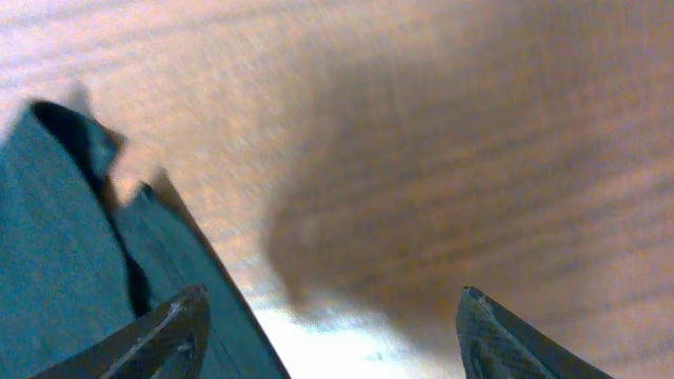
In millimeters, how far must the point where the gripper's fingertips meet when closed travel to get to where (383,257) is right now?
28

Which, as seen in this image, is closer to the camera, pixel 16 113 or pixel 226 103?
pixel 226 103

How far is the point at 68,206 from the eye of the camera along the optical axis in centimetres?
14.0

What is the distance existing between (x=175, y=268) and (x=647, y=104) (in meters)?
0.165

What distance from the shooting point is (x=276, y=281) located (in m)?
0.121

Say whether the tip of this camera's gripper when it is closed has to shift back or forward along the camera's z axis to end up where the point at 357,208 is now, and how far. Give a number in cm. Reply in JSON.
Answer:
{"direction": "forward", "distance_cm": 2.2}

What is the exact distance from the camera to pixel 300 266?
0.393ft

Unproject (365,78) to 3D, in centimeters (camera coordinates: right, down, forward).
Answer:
(1.1, -3.8, 11.9)

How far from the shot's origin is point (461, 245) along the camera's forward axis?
108 mm

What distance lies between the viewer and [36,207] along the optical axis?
0.143m

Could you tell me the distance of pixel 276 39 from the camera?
128 millimetres

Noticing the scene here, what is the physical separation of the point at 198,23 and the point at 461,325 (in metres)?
0.144

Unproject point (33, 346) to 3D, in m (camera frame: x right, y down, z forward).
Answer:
(-0.126, 0.067, 0.142)

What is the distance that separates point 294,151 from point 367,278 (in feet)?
0.168

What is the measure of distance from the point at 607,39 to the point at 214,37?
0.135m

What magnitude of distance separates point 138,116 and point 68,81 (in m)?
0.041

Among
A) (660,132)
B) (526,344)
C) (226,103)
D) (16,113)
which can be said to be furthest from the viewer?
(16,113)

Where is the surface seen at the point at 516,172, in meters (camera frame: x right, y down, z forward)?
(0.057, -0.005, 0.106)

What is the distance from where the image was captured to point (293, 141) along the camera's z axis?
0.406 feet

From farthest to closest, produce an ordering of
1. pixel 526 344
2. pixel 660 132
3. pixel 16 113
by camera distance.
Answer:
pixel 16 113 → pixel 660 132 → pixel 526 344

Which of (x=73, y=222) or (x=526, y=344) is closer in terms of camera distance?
(x=526, y=344)

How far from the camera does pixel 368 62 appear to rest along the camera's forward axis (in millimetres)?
120

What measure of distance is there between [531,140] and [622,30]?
0.042 metres

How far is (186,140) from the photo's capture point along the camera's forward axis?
0.133 metres

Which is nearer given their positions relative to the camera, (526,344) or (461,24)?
(526,344)

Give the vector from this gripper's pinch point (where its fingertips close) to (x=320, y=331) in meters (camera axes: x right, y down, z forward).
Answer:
(-0.004, 0.014, 0.021)

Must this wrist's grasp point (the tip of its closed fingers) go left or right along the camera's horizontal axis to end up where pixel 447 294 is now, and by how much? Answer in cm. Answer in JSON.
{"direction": "right", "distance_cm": 3.6}
